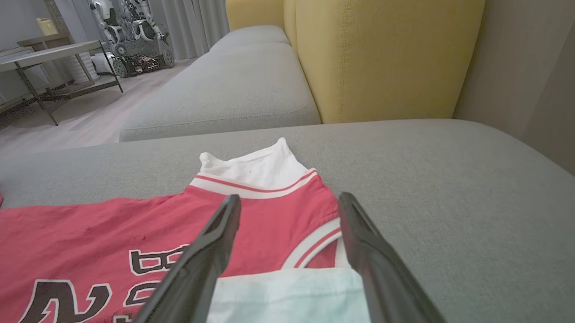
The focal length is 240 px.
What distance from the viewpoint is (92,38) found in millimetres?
3191

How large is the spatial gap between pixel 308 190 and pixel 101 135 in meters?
1.711

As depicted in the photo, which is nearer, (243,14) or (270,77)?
(270,77)

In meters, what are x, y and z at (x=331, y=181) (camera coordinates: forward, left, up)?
(0.298, -0.055, -0.025)

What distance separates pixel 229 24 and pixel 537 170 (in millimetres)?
2984

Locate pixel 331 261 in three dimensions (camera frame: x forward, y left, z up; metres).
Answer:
(0.207, -0.039, -0.089)

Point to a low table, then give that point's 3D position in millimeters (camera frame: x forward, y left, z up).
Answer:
(35, 55), at (1631, 1743, 743)

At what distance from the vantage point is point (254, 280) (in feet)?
0.622

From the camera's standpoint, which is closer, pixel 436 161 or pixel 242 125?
pixel 436 161

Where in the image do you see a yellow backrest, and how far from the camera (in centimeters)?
[383, 49], 50.8 centimeters

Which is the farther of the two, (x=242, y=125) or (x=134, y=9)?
(x=134, y=9)

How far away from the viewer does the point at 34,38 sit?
2181 millimetres

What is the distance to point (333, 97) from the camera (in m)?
0.603

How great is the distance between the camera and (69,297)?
196 millimetres

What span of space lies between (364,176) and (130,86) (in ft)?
9.341

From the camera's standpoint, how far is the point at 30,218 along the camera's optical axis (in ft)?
0.894

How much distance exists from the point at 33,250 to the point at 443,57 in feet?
2.390

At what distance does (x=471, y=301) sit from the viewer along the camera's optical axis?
173 millimetres

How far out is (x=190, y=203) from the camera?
0.261 metres
